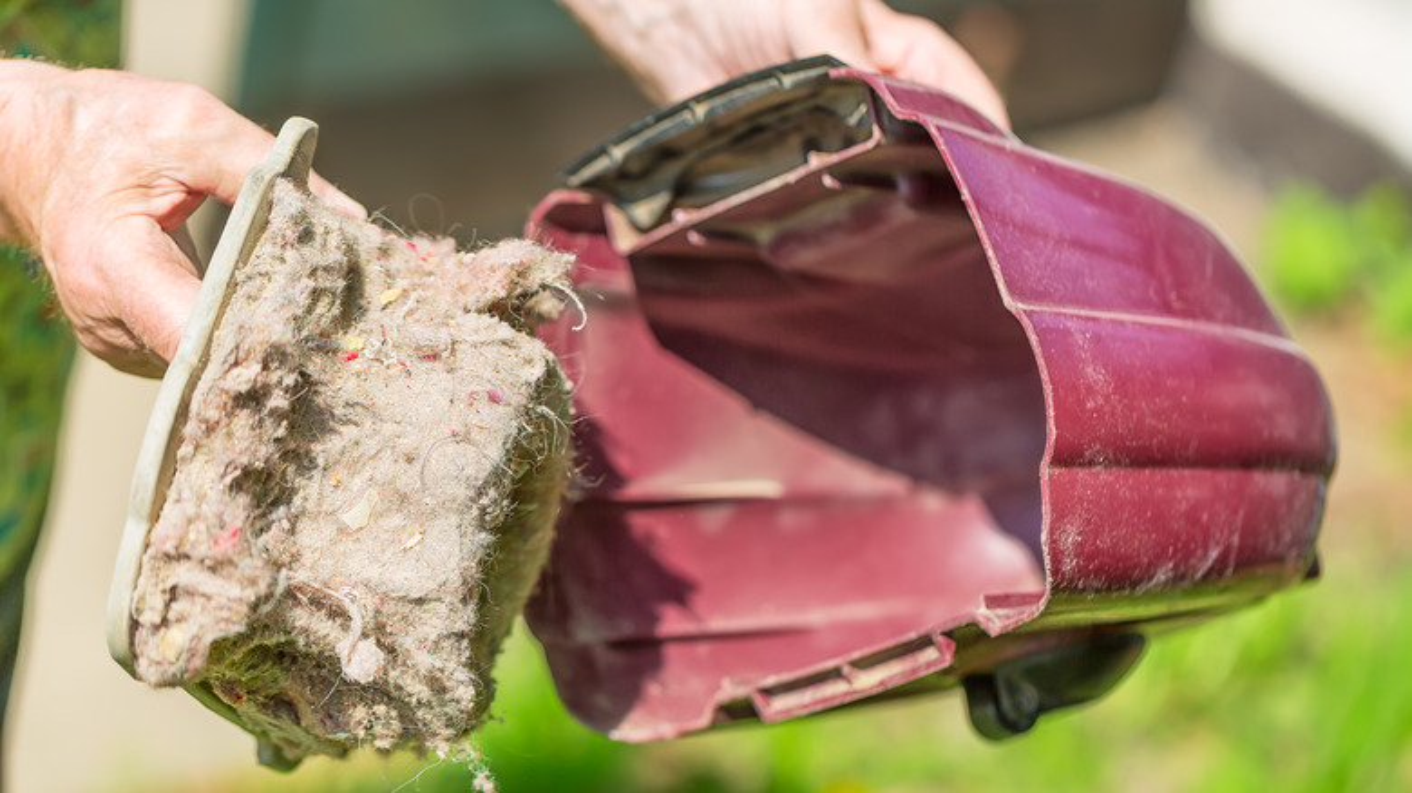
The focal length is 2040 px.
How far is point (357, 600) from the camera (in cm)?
64.9
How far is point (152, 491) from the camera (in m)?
0.614
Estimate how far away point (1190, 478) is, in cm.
74.8
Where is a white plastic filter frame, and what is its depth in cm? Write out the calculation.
Position in the image: (189, 372)
Endpoints: (113, 654), (286, 122)
Apparent size = √((286 − 113)² + (654 − 122)²) = 559 px
Real size ≈ 17.0 cm
Distance = focal length × real size / apparent size = 2040 × 17.0 / 559 = 62.0 cm
